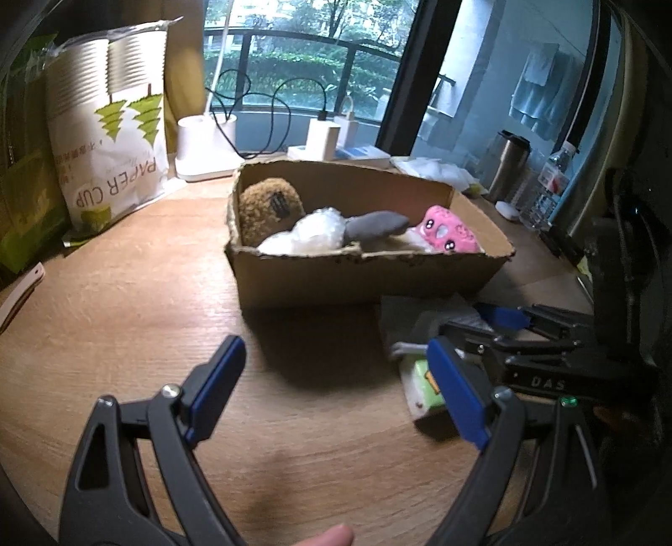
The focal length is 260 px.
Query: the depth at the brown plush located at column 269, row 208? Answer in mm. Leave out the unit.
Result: 208
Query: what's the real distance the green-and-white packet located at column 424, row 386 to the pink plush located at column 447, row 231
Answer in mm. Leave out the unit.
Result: 172
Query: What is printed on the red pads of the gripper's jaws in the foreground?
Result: The pads are blue, not red.
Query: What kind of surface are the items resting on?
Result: A wooden tabletop
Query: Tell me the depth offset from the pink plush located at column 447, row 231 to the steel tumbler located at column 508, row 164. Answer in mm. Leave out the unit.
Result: 167
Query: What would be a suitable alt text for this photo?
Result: A gripper reaches toward an open cardboard box of soft toys on a table near a window.
